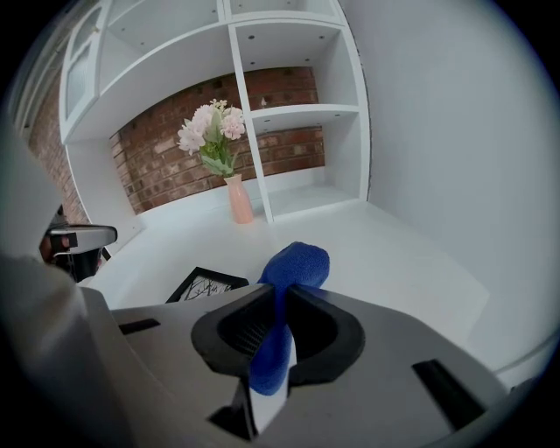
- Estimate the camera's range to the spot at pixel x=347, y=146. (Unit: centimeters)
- Approx. 32.9 centimeters
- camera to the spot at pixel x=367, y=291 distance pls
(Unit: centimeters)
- Approx. 14.7 centimeters
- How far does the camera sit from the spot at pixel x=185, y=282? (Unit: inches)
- Approx. 7.3 inches
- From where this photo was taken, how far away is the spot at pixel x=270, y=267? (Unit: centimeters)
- Approx. 11.2 centimeters
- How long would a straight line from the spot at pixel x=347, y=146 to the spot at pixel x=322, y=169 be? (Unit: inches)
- Approx. 7.4 inches
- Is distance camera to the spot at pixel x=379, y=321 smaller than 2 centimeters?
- Nope
